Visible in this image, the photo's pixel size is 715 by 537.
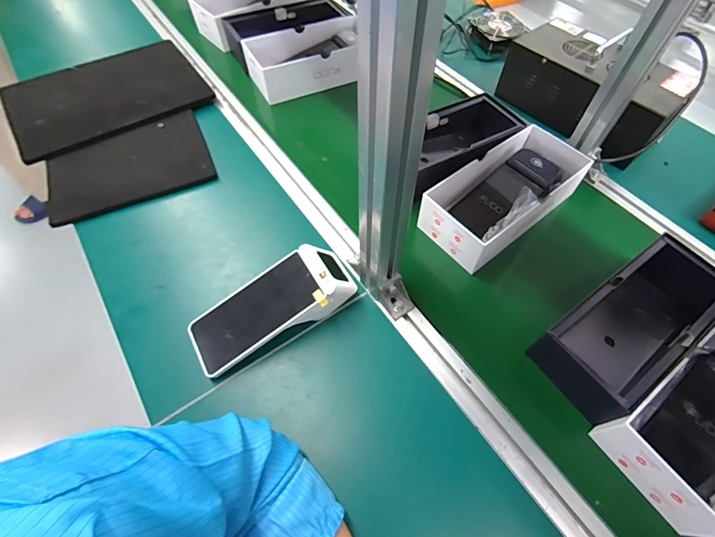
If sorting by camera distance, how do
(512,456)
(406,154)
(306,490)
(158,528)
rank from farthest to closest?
(512,456)
(306,490)
(406,154)
(158,528)

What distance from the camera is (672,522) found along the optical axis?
359 millimetres

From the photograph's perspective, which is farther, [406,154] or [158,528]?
[406,154]

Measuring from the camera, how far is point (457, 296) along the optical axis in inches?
20.67

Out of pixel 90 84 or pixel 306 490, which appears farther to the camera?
pixel 90 84

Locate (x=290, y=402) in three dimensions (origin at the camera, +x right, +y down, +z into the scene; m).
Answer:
(-0.077, 0.156, 0.434)

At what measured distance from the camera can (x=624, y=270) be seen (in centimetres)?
45.1

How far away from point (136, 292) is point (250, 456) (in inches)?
12.04

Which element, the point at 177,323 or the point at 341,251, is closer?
the point at 177,323

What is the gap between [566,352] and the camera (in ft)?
1.31

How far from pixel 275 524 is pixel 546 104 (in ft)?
2.57

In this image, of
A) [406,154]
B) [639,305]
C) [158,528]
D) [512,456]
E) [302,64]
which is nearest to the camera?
[158,528]

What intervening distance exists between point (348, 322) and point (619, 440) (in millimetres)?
329

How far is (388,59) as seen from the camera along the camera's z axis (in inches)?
9.15

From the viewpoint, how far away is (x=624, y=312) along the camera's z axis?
472mm

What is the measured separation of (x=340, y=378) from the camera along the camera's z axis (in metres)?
0.45

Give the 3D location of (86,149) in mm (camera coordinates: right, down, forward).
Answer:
(-453, -200, 638)

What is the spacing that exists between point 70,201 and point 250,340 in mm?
388

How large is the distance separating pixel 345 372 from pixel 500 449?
0.20 metres

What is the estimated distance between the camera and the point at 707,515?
0.32 metres

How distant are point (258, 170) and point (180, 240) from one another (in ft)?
0.60

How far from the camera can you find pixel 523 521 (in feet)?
1.22

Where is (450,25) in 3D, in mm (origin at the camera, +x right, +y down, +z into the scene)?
(229, -595, 874)
